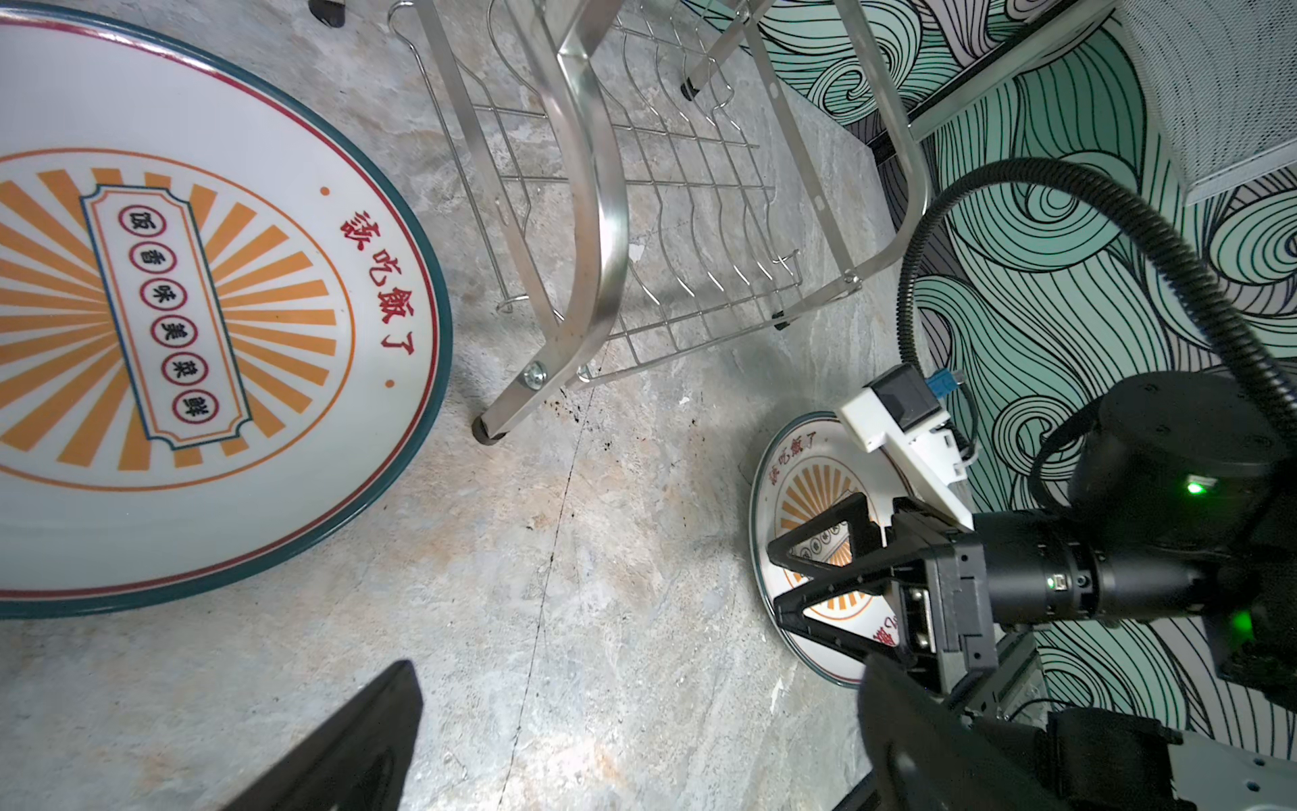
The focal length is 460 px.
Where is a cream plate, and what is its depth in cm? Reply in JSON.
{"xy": [227, 308], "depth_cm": 18.3}
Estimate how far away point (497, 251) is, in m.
0.273
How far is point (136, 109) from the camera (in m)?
0.177
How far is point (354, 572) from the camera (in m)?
0.191
